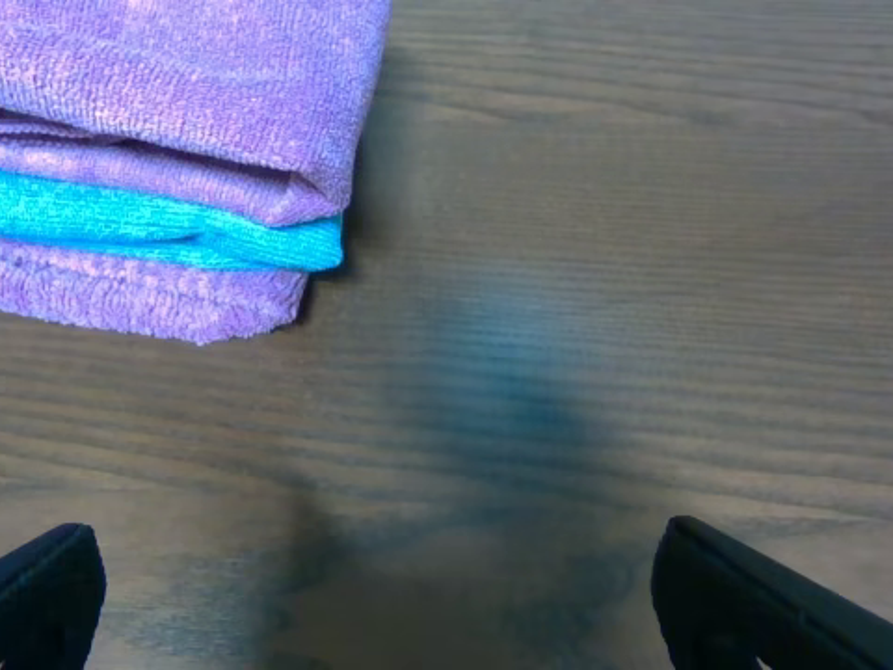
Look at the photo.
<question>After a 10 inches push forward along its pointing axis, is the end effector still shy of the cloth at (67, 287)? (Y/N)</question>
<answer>N</answer>
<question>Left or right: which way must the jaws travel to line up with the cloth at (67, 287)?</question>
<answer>Left</answer>
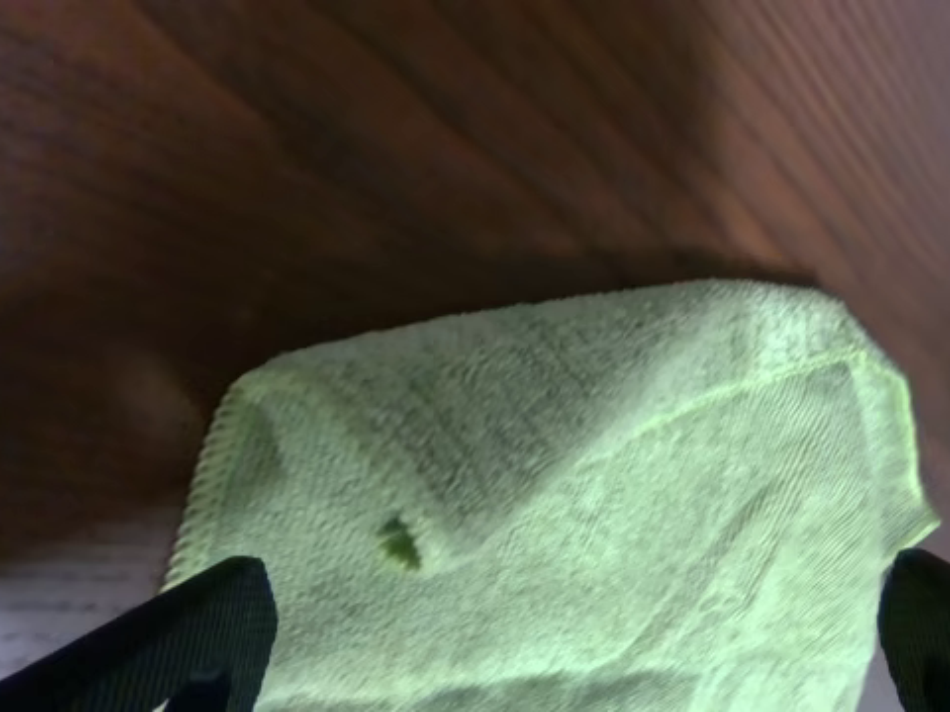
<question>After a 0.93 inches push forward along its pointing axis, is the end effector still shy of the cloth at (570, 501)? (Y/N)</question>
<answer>Y</answer>
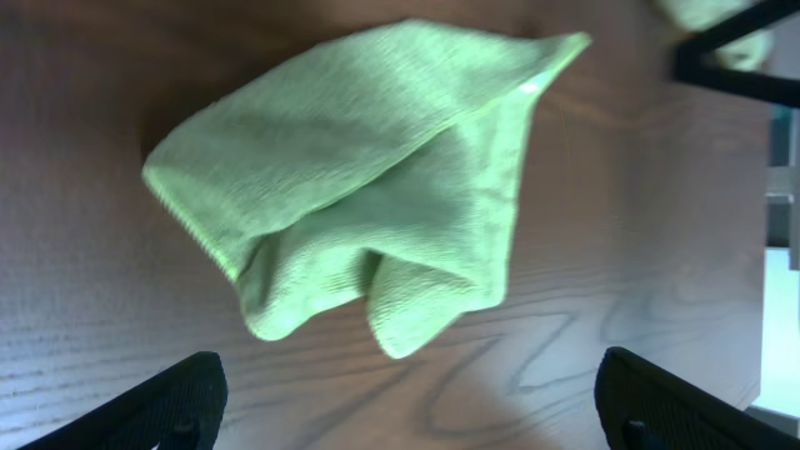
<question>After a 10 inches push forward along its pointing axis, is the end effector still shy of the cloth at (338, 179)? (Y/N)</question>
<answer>N</answer>
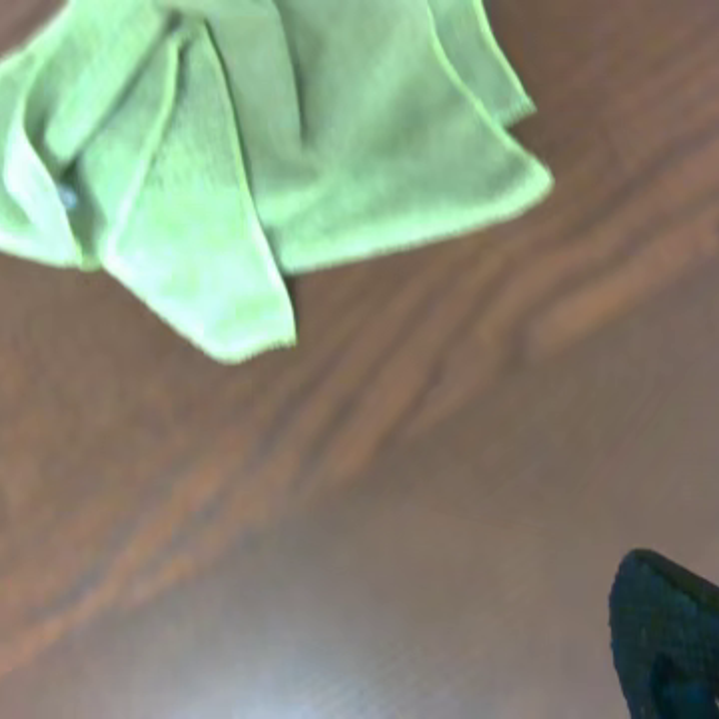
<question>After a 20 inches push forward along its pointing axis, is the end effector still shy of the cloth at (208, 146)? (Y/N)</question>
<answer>N</answer>
